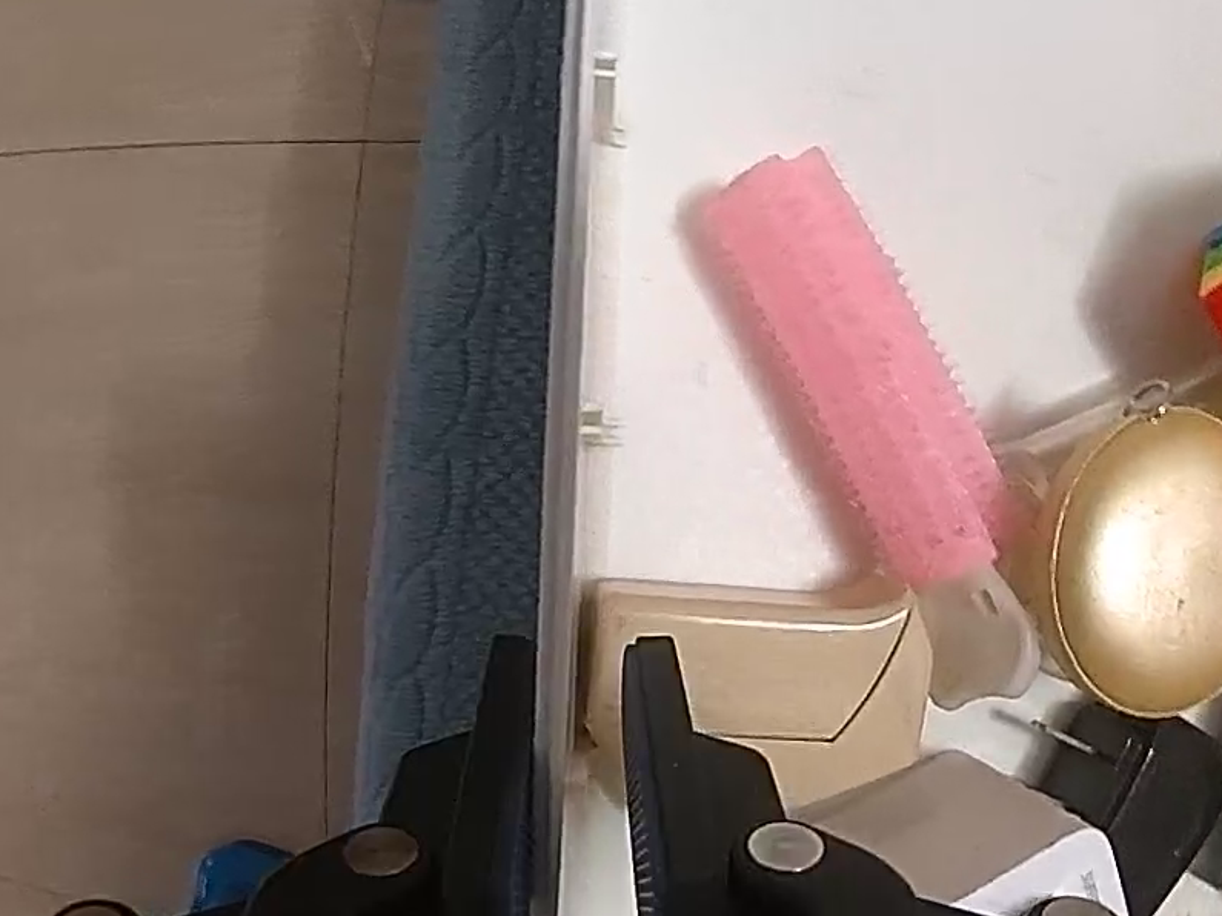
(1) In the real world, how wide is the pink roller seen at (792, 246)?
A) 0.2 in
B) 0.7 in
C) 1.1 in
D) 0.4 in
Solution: C) 1.1 in
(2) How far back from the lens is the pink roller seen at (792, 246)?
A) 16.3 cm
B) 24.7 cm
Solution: A) 16.3 cm
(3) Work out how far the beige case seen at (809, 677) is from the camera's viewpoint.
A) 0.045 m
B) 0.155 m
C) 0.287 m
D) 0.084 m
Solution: B) 0.155 m
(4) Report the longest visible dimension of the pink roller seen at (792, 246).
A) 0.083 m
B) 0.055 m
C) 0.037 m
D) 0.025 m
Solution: A) 0.083 m
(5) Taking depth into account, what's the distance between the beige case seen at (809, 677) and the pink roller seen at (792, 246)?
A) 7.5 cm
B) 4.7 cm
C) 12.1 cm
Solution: A) 7.5 cm
